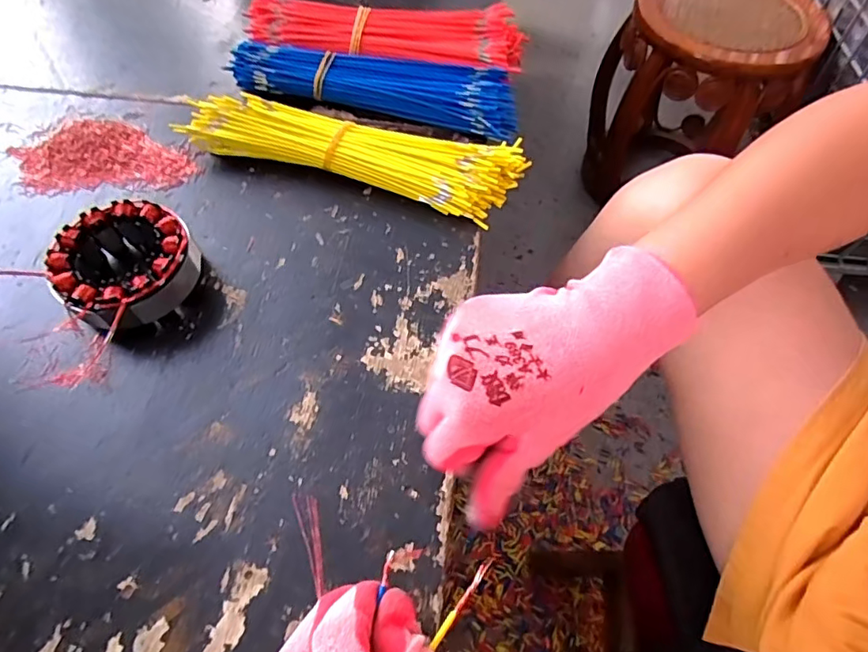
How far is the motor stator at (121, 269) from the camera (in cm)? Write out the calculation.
Opposite edges: (44, 264), (202, 264)
Actual span ≈ 10.7 cm
Apparent span = 202 − 44 = 158 px
Focal length ≈ 530 px
Distance from the camera = focal length × actual span ÷ apparent span = 530 × 10.7 ÷ 158 = 35.9 cm
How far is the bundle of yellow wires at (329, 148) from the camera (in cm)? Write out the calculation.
Opposite edges: (170, 126), (516, 185)
Actual span ≈ 27.9 cm
Apparent span = √((516 − 170)² + (185 − 126)²) = 351 px
Distance from the camera = focal length × actual span ÷ apparent span = 530 × 27.9 ÷ 351 = 42.1 cm
